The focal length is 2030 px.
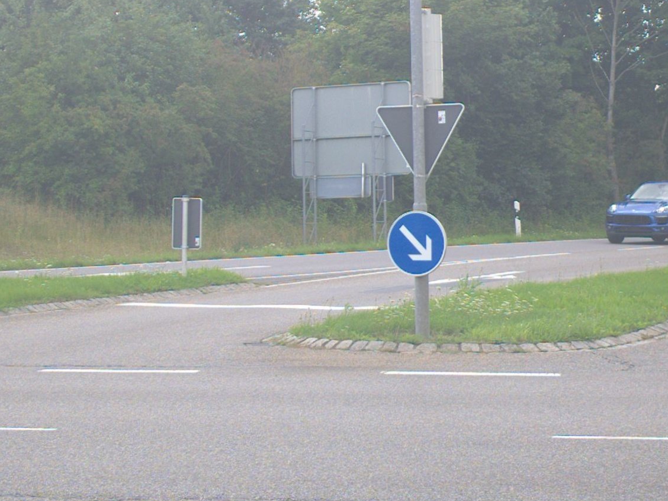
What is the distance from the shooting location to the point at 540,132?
6221 centimetres

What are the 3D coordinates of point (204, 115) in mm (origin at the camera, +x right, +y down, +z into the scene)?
(-3164, -3255, 49448)

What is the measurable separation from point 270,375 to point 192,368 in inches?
40.1

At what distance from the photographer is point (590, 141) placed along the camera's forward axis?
64.6 metres

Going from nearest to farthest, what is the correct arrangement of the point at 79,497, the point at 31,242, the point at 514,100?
the point at 79,497
the point at 31,242
the point at 514,100

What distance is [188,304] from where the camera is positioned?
26260mm

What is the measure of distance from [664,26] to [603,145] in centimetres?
808

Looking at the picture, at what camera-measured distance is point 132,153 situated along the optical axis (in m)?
48.5

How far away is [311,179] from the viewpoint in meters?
55.3

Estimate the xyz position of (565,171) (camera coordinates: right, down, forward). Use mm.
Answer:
(7239, -2457, 63321)

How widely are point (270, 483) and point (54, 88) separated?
38887 mm

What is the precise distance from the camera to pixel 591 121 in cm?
6614

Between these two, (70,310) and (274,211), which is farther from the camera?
(274,211)

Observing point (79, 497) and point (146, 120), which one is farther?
point (146, 120)

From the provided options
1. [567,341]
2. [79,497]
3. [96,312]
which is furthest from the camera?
[96,312]

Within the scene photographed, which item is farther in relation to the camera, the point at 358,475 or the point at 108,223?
the point at 108,223

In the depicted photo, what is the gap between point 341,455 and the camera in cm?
1147

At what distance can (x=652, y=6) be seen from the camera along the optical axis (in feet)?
233

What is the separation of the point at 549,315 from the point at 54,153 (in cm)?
2965

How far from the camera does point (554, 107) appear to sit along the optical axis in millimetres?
63039

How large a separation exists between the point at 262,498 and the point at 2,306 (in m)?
15.0

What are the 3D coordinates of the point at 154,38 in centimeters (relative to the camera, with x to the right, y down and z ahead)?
(-462, -543, 5240)

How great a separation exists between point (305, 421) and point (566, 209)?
4972cm
